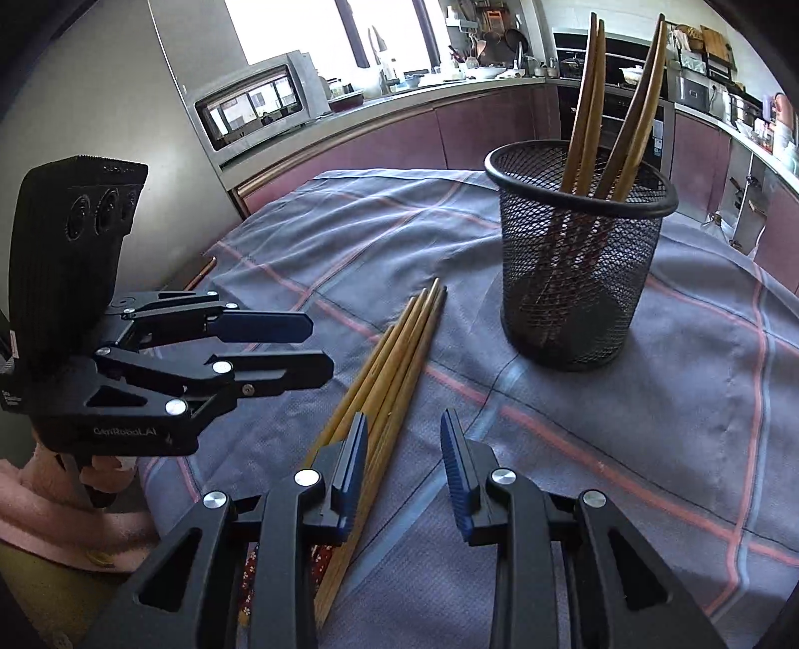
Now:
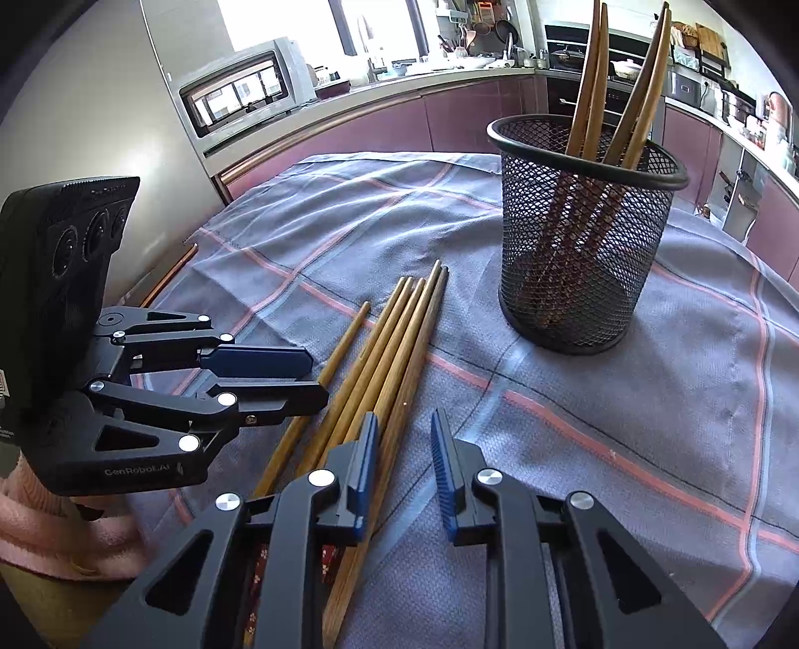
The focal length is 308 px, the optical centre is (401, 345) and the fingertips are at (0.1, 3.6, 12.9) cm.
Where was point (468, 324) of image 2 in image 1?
[470, 342]
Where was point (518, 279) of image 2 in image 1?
[517, 300]
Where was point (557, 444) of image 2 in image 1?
[547, 456]
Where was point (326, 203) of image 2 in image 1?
[340, 221]
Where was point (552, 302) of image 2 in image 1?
[548, 322]
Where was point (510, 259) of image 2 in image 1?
[510, 282]
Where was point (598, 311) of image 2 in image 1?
[592, 330]
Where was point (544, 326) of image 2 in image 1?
[540, 345]
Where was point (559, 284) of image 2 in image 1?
[555, 305]
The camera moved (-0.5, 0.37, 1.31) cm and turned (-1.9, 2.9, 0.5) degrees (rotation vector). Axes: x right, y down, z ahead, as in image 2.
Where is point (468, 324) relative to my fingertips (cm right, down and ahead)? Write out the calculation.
Match in image 1: (470, 342)
Lens distortion: small
Corrected for the turn = (470, 342) rotated by (1.9, -2.9, -0.5) degrees = (454, 331)
Shift in x = 454 - 468 = -14 px
Pixels from centre = 454 - 401 = 53 px
Depth = (focal length * move right - pixels from centre * move ahead) / shift = (308 * (-0.5) - 53 * 1.31) / (-14) = (-154 - 69.43) / (-14) = -223.43 / (-14) = 16.0 cm
Right of the camera = (x - centre x) * depth / focal length = (468 - 401) * 16.0 / 308 = 3.5 cm
Down from the camera = (y - centre y) * depth / focal length = (324 - 345) * 16.0 / 308 = -1.1 cm
Offset = (right, down, depth) - fingertips = (3.5, -1.1, 16.0) - (0.1, 3.6, 12.9) = (3.4, -4.7, 3.1) cm
Is that point where the fingertips would close? no
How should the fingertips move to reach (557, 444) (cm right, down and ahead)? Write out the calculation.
Match in image 1: (547, 456)
Lens distortion: large, but it mostly cancels out here
Corrected for the turn = (547, 456) rotated by (1.9, -2.9, -0.5) degrees = (528, 441)
Shift in x = 528 - 557 = -29 px
Pixels from centre = 528 - 401 = 127 px
Depth = (focal length * move right - pixels from centre * move ahead) / shift = (308 * (-0.5) - 127 * 1.31) / (-29) = (-154 - 166.37) / (-29) = -320.37 / (-29) = 11.0 cm
Right of the camera: about 6.4 cm
Down from the camera: about 4.1 cm
Offset = (right, down, depth) - fingertips = (6.4, 4.1, 11.0) - (0.1, 3.6, 12.9) = (6.3, 0.5, -1.9) cm
Is that point where the fingertips would close? no
